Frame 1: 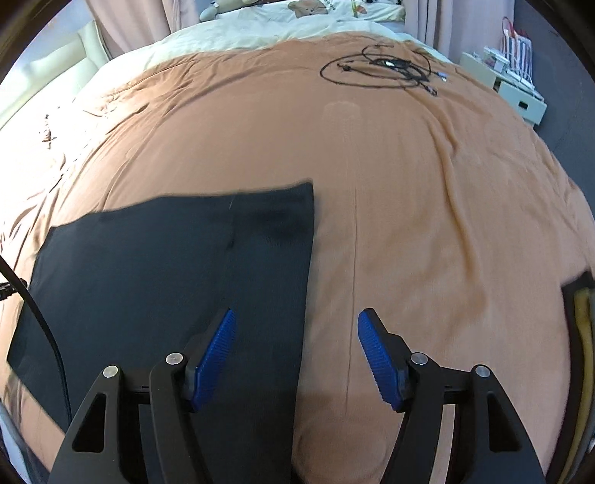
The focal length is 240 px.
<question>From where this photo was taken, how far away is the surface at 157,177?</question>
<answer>29.1 cm</answer>
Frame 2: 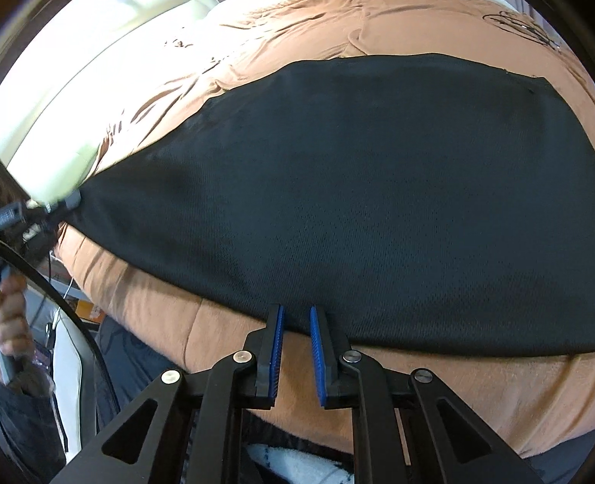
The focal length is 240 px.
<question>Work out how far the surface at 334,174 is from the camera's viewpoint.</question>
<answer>15.5 cm</answer>
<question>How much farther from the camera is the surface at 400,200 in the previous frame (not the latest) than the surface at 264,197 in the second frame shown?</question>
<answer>5.9 cm</answer>
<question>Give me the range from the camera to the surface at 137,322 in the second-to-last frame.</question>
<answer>17.7 cm</answer>
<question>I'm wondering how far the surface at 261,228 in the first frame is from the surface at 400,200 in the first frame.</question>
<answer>13.8 cm</answer>
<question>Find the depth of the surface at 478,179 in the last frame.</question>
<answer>11.9 cm</answer>
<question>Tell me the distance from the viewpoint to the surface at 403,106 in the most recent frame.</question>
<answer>16.0 cm</answer>
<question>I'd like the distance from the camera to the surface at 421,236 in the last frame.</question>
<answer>12.3 cm</answer>
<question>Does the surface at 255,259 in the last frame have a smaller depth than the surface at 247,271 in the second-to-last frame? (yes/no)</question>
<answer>yes</answer>
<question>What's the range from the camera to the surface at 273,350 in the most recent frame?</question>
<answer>9.0 cm</answer>
